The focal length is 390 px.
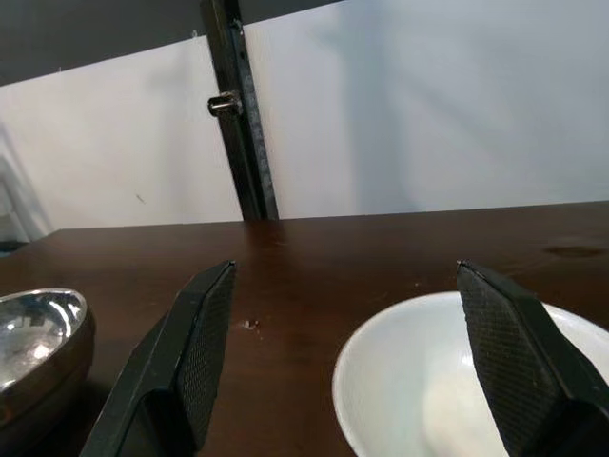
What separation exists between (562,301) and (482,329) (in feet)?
0.88

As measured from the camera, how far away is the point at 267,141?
0.82m

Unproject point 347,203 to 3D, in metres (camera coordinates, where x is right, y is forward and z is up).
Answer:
(0.091, 0.819, 0.046)

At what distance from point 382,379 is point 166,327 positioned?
0.18m

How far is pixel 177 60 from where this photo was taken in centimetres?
82.1

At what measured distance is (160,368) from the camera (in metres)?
0.07

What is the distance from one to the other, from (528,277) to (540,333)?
1.031ft

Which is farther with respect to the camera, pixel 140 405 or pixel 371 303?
pixel 371 303

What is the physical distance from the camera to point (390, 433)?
19.9 cm

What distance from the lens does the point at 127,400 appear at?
0.204 ft

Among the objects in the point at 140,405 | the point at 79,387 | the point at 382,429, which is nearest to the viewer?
the point at 140,405

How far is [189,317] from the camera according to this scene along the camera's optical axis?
0.254 feet

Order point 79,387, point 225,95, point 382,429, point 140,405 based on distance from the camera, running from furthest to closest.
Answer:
1. point 225,95
2. point 79,387
3. point 382,429
4. point 140,405

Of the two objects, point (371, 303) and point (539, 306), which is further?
point (371, 303)

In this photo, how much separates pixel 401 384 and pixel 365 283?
17.0 cm

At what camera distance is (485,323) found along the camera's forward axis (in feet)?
0.30

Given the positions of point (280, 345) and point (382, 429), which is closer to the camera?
point (382, 429)

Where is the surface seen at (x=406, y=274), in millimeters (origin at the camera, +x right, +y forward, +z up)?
(104, 390, -51)

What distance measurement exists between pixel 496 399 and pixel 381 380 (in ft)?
0.48

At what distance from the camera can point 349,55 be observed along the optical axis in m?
0.70

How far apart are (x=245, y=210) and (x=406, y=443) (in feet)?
2.07

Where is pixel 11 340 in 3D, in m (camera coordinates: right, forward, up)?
(-0.232, 0.300, -0.091)

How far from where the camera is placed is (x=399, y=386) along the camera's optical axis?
224 millimetres
